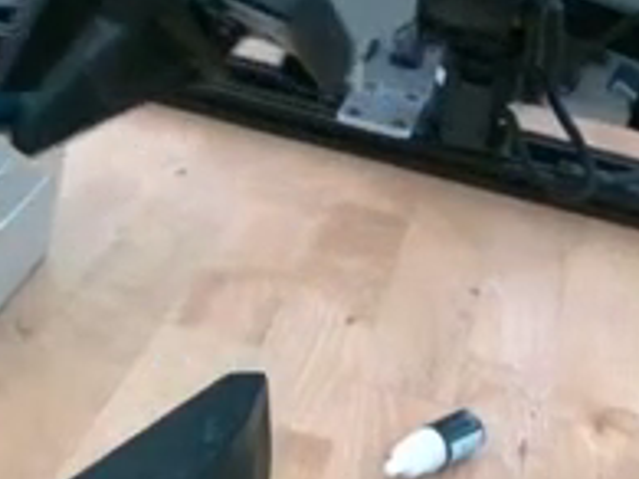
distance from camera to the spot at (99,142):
26 inches
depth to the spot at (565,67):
27 inches
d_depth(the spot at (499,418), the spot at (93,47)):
4 inches
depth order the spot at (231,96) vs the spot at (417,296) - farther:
the spot at (231,96)
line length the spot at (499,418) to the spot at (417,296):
4 inches
